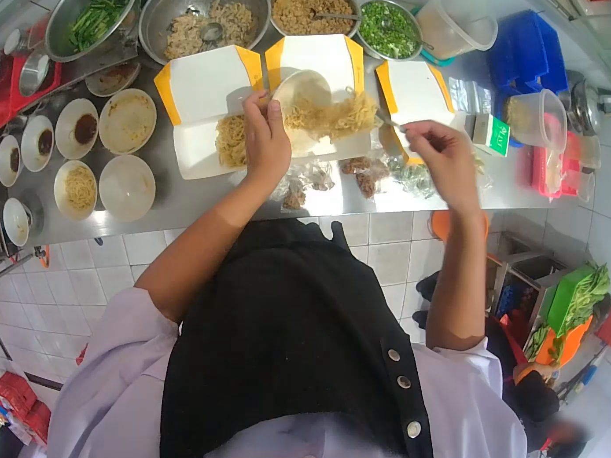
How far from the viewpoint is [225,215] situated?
402 mm

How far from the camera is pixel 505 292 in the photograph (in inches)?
45.98

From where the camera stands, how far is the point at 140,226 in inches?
23.51

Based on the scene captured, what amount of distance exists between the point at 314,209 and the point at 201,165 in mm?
281

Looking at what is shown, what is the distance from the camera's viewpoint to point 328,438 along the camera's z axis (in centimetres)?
14.9

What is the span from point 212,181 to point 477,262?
54.7 cm

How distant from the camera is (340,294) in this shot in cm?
31.5

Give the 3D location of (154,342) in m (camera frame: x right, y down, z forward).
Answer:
(-0.164, 0.124, 0.244)

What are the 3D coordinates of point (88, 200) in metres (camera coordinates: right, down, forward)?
(-0.543, -0.083, 0.522)

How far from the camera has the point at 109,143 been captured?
49.6 centimetres

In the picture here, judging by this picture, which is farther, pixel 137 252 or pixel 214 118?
pixel 137 252

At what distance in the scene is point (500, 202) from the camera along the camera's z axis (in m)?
0.844

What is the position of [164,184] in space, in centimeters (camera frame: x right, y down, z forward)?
(-33.6, -11.1, 58.1)

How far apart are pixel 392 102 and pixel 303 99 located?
0.749 feet

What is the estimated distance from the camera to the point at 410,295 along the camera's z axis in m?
1.789

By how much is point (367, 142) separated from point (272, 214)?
27.6cm

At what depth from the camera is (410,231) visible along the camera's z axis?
5.313ft

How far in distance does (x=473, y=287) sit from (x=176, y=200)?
63.2 cm

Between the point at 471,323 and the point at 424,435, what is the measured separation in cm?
25.2
